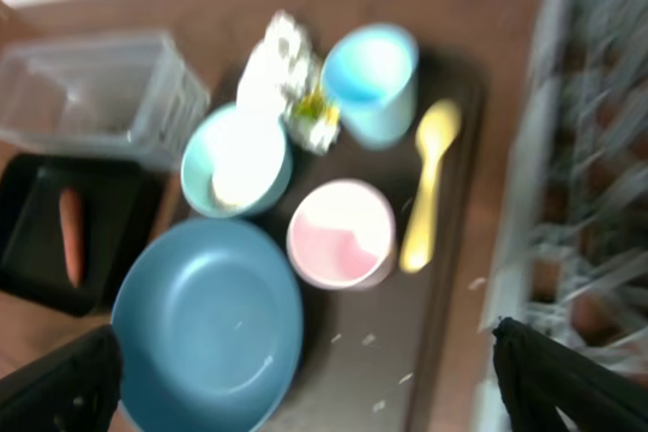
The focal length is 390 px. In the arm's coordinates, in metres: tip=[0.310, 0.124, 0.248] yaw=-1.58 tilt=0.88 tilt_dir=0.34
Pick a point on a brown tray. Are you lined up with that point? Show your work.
Brown tray: pixel (349, 376)
Where the gripper would land if lowered straight down: (419, 367)
Gap right in the image ~ -0.058 m
Gap up in the image ~ -0.007 m
Image right, in the arm's axes = (cos(yaw), sin(yaw)) = (cos(-1.58), sin(-1.58)) = (-0.009, -1.000)
Image up, in the arm's axes = (-sin(yaw), cos(yaw)) = (1.000, -0.009)
Move = gap right * image right + gap up * image up = -0.058 * (-0.009, -1.000) + (-0.007) * (1.000, -0.009) = (-0.006, 0.058) m
Goal = tip + move = (0.310, 0.124) + (-0.006, 0.058) = (0.304, 0.182) m
Length of the move = sqrt((-0.006)**2 + 0.058**2) = 0.058 m
Lined up (within 0.02 m)? 0.058 >= 0.02, so no
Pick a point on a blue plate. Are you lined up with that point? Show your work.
Blue plate: pixel (209, 318)
Where the gripper would land if lowered straight down: (419, 367)
Gap right in the image ~ -0.201 m
Gap up in the image ~ 0.046 m
Image right, in the arm's axes = (cos(yaw), sin(yaw)) = (cos(-1.58), sin(-1.58)) = (-0.009, -1.000)
Image up, in the arm's axes = (-sin(yaw), cos(yaw)) = (1.000, -0.009)
Move = gap right * image right + gap up * image up = -0.201 * (-0.009, -1.000) + 0.046 * (1.000, -0.009) = (0.048, 0.201) m
Goal = tip + move = (0.310, 0.124) + (0.048, 0.201) = (0.358, 0.325) m
Length of the move = sqrt(0.048**2 + 0.201**2) = 0.207 m
Lined up (within 0.02 m)? 0.207 >= 0.02, so no
